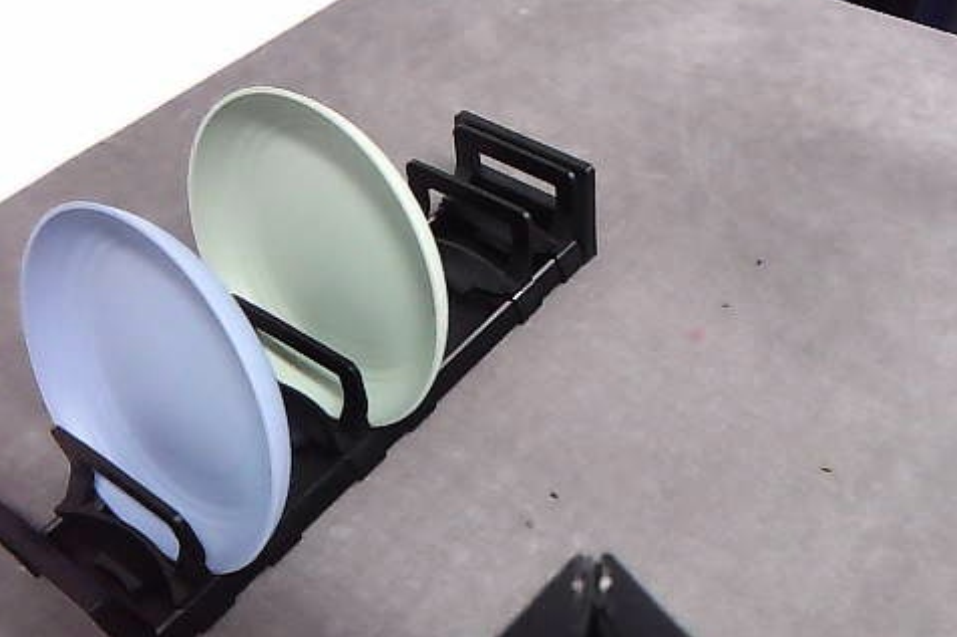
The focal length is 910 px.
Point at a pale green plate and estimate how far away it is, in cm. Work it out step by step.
Pixel: (310, 228)
Edge pixels: (204, 123), (443, 349)
Span in pixels = sqrt((443 - 204)^2 + (349 - 123)^2) = 329 px
Actual span ≈ 19.1 cm
Distance from the camera = focal length * actual span / span in pixels = 910 * 19.1 / 329 = 52.8 cm
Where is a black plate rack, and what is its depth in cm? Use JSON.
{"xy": [511, 220], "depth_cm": 59.9}
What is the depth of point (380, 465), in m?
0.563
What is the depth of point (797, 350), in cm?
61.2
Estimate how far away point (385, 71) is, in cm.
83.5
